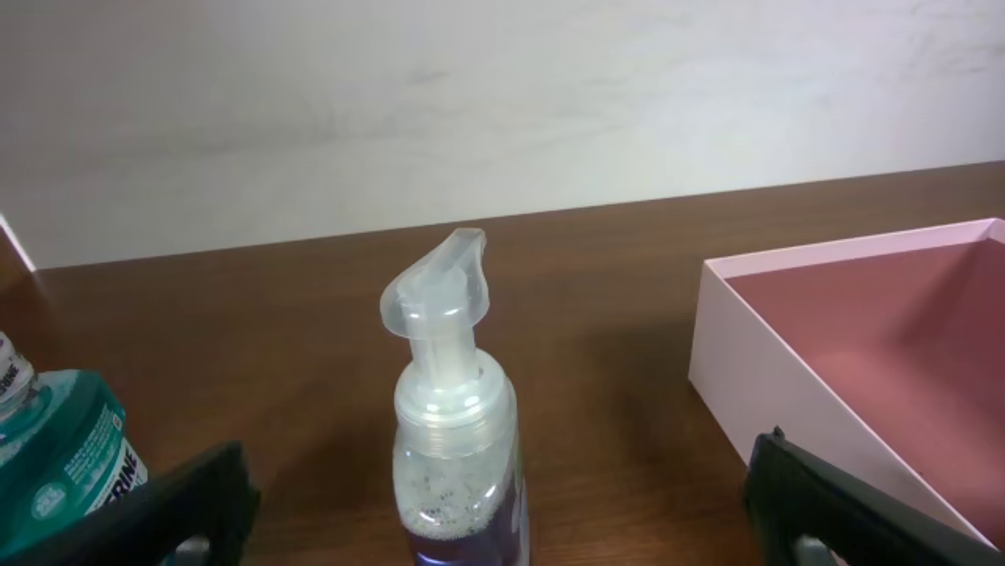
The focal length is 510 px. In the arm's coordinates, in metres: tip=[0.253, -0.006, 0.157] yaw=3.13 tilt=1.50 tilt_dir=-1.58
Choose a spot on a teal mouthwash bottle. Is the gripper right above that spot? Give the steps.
Teal mouthwash bottle: at (71, 466)
Spot straight below the gripper: below the picture
Offset right in the picture: about -0.157 m
Offset up in the picture: about 0.056 m
Picture right, in the arm's axes = (cos(yaw), sin(yaw)) = (cos(3.13), sin(3.13)) = (-1.000, 0.012)
Picture up, in the arm's axes = (-sin(yaw), cos(yaw)) = (-0.012, -1.000)
Move = offset right * picture right + offset up * picture up = -0.157 * (-1.000, 0.012) + 0.056 * (-0.012, -1.000) = (0.156, -0.058) m
Target = tip + move = (0.253, -0.006) + (0.156, -0.058) = (0.409, -0.064) m
Length of the move = sqrt(0.156^2 + (-0.058)^2) = 0.166 m
Lined up (within 0.02 m)? 0.166 >= 0.02, so no
